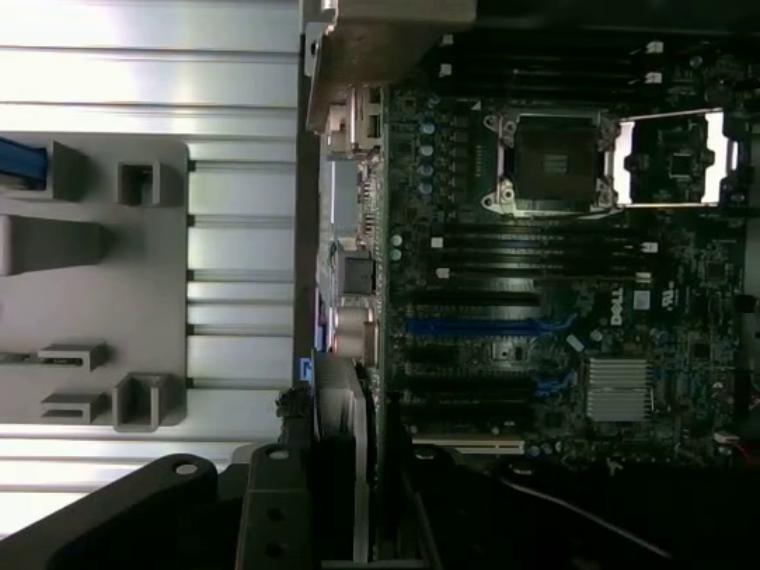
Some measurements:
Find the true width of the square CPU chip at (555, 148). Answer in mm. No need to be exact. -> Just about 56 mm.
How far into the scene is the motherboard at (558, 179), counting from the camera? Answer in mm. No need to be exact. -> Maybe 384 mm.
